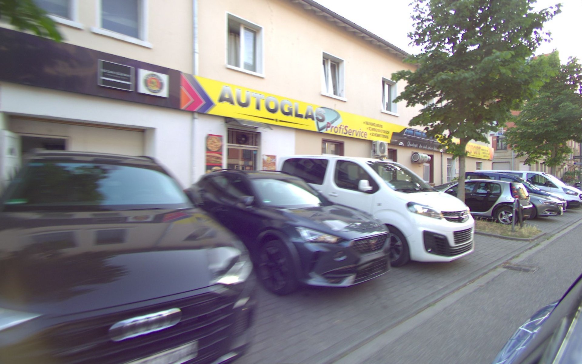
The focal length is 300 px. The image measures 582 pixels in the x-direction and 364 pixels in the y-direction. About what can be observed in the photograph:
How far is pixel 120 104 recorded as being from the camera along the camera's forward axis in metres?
7.57

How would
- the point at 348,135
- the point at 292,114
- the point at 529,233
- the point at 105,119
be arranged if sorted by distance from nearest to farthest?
the point at 105,119, the point at 529,233, the point at 292,114, the point at 348,135

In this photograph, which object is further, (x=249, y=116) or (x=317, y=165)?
(x=249, y=116)

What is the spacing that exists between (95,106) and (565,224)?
14.9 m

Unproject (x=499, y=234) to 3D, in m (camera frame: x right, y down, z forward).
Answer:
(5.68, 1.43, 8.04)

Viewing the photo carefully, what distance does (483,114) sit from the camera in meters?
9.77

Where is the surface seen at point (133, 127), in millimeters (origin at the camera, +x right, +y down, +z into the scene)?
(-4239, -1348, 8284)

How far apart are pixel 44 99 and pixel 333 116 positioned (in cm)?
937

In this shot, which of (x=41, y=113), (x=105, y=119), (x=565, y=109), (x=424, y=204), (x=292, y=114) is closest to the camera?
(x=424, y=204)

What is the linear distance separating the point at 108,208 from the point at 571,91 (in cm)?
2483

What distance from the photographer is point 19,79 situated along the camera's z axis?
623 centimetres

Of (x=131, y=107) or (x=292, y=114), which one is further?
(x=292, y=114)

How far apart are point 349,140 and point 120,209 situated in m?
11.8

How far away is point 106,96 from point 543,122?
22.6 m

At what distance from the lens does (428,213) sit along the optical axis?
4.82m

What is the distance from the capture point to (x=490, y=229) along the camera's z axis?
8416 millimetres

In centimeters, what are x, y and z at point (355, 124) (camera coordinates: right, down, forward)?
(305, -232, 1342)

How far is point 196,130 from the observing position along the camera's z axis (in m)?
8.84

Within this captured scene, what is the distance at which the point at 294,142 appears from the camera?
11.4m

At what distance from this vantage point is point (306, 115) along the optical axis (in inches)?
454

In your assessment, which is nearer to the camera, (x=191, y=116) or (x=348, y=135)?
(x=191, y=116)

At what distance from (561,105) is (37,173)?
2599 centimetres

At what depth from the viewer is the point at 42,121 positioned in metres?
7.21
